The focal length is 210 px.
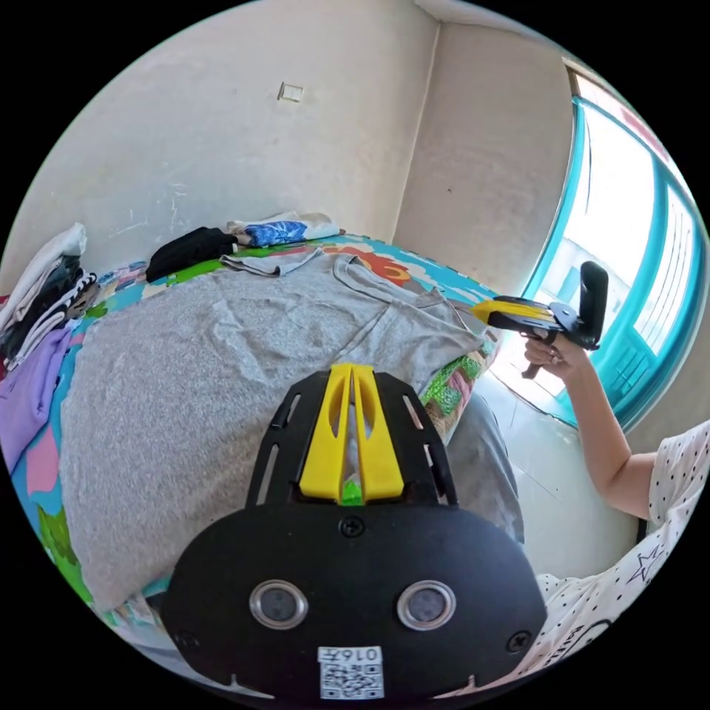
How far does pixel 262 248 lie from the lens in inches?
23.43

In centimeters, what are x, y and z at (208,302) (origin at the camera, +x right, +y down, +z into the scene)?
(-27.5, -10.6, 31.0)

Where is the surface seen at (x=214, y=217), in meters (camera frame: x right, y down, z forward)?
(-0.630, -0.623, 0.644)

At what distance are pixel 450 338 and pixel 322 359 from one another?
195mm

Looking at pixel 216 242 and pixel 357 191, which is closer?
pixel 216 242

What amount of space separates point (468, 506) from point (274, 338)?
39.0 centimetres

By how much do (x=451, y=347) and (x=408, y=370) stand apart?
0.093m

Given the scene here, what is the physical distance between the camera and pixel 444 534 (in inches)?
1.63

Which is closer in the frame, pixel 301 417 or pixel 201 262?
pixel 301 417

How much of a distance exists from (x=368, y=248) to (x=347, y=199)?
2.471 feet

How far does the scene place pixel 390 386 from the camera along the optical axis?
0.103 m

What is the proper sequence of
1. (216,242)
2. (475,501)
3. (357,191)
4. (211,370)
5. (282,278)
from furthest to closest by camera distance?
1. (357,191)
2. (216,242)
3. (282,278)
4. (475,501)
5. (211,370)

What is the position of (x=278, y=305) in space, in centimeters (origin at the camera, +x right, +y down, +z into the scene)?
(-13.6, -9.4, 32.5)

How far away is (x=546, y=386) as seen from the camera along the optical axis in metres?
1.413

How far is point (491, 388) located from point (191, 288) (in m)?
1.737

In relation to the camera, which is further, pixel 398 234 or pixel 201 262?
pixel 398 234

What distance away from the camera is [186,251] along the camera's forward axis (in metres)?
0.417

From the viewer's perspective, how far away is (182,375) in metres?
0.196

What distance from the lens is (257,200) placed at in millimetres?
734

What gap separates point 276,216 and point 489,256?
4.571 ft

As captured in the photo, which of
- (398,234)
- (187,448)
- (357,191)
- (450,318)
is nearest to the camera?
(187,448)

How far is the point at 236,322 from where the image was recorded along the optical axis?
278 millimetres

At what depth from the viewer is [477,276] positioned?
135.0cm
